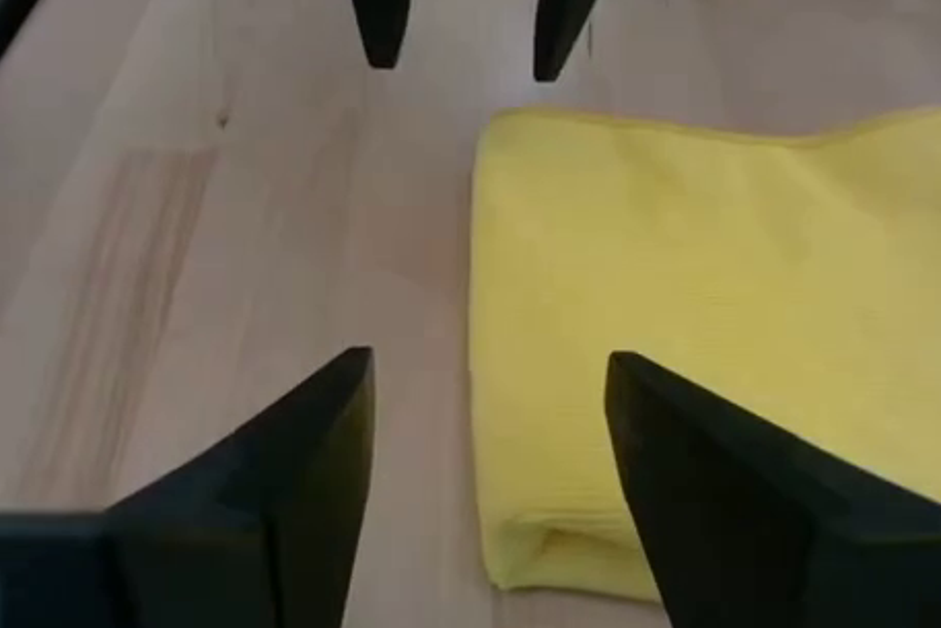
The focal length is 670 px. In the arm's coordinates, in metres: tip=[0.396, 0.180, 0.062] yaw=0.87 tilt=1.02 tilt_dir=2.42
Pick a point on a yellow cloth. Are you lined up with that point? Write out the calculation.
Yellow cloth: pixel (839, 270)
Where the gripper would land if lowered vertically: (457, 528)
Error right in the image ~ 0.126 m
Error up in the image ~ 0.083 m
Image right, in the arm's axes = (cos(yaw), sin(yaw)) = (cos(0.87), sin(0.87)) = (0.645, 0.764)
Image up, in the arm's axes = (-sin(yaw), cos(yaw)) = (-0.764, 0.645)
Move = error right * image right + error up * image up = 0.126 * (0.645, 0.764) + 0.083 * (-0.764, 0.645) = (0.018, 0.150) m
Goal = tip + move = (0.396, 0.180) + (0.018, 0.150) = (0.414, 0.330) m
Distance to move = sqrt(0.018**2 + 0.150**2) = 0.151 m
Lined up (within 0.02 m)? 0.151 >= 0.02, so no
